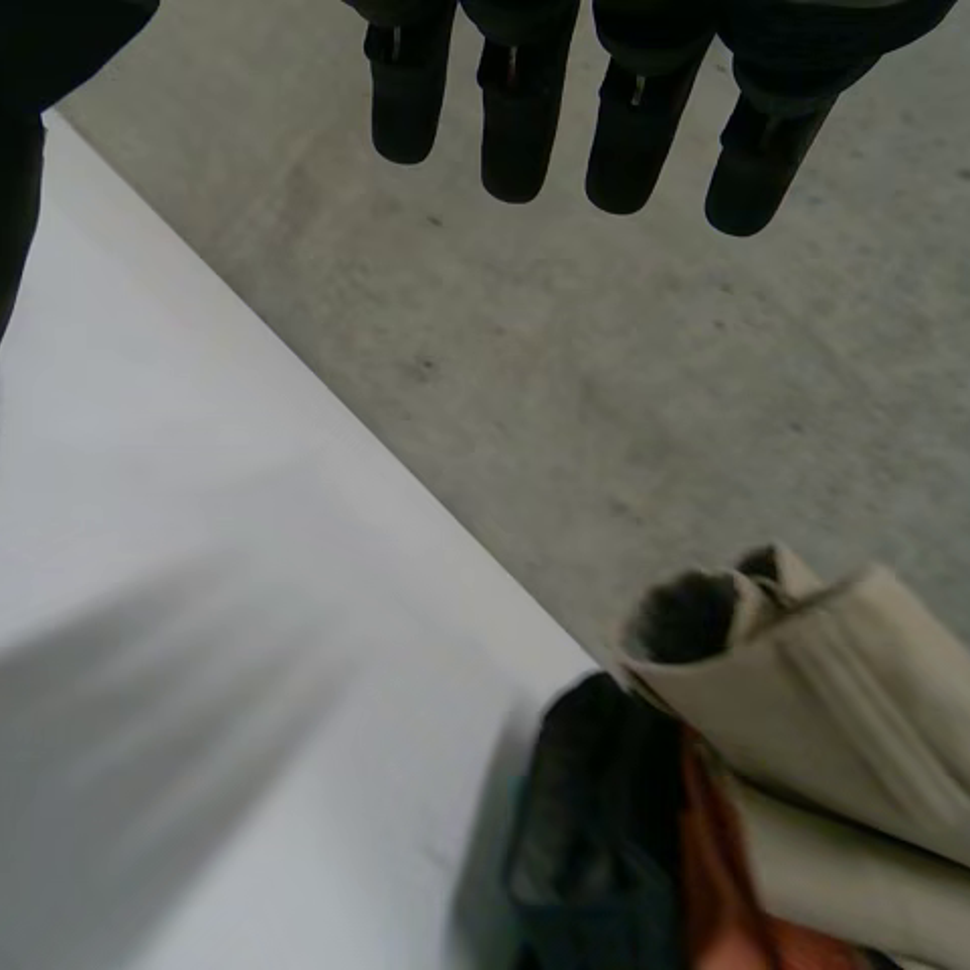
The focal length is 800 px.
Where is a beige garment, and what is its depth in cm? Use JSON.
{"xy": [837, 698], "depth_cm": 20.3}
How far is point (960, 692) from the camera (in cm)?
19.8
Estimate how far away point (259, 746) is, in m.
0.298
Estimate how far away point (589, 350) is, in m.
0.647
